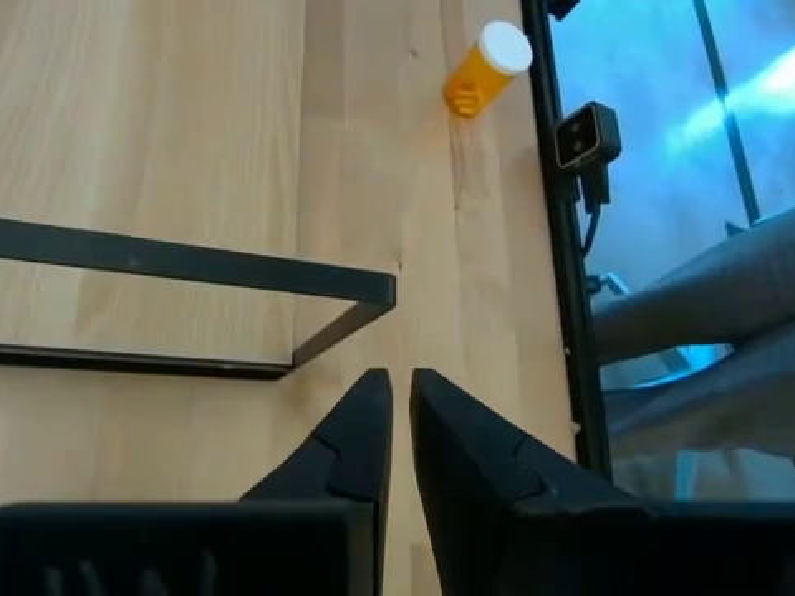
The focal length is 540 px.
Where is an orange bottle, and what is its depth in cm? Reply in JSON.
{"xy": [499, 57], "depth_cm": 40.1}
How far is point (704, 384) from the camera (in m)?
0.86
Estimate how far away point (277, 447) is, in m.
0.33
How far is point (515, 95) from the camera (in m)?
0.50
